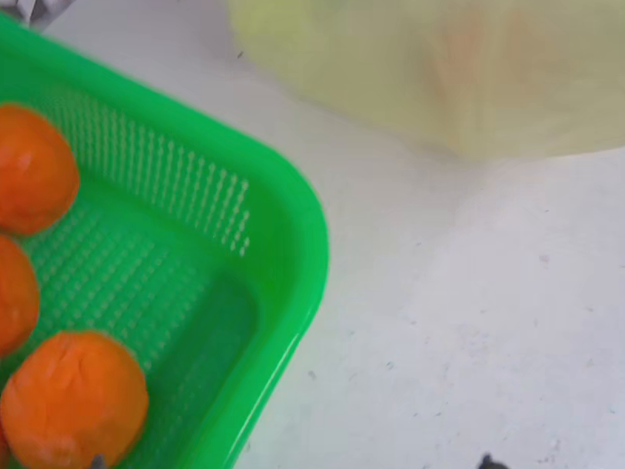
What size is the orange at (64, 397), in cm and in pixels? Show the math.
Physical span ≈ 6.7 cm
Opposite edges: (26, 359), (124, 457)
Apparent span = √((124 - 26)² + (457 - 359)²) = 139 px
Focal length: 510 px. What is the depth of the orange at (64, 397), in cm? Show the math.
Distance from the camera = focal length × physical span / apparent span = 510 × 6.7 / 139 = 24.6 cm
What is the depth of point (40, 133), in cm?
31.9
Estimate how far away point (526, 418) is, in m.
0.288
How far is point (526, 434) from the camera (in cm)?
28.4
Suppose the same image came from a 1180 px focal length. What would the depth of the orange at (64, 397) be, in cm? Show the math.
Distance from the camera = focal length × physical span / apparent span = 1180 × 6.7 / 139 = 56.9 cm
